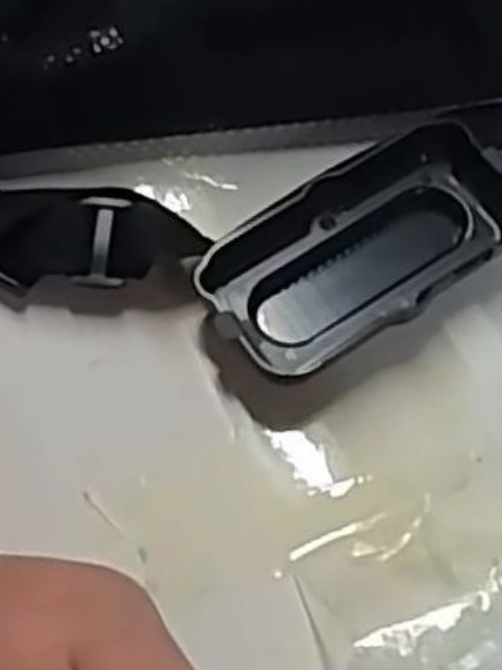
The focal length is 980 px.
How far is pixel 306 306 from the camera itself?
13.59 inches

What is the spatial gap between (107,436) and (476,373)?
12.3cm

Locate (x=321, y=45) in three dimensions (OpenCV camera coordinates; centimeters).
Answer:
(2.5, -10.3, 33.9)

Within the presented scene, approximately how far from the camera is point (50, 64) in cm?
32.9

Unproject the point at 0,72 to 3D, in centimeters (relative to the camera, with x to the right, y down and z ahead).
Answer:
(-8.8, -9.2, 32.8)

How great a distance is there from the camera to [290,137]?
360 millimetres

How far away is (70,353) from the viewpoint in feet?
1.092

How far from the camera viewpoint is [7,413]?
0.331m

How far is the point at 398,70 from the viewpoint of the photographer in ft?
1.141

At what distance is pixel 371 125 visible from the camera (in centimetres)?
35.9

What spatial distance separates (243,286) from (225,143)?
61 millimetres

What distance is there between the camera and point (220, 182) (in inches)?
14.49

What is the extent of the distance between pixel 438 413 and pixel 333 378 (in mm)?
35

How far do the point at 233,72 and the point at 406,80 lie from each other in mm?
64

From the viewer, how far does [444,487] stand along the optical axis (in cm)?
32.0

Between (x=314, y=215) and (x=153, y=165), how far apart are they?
0.223ft

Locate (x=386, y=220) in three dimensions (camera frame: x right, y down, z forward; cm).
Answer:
(4.8, -4.1, 34.9)
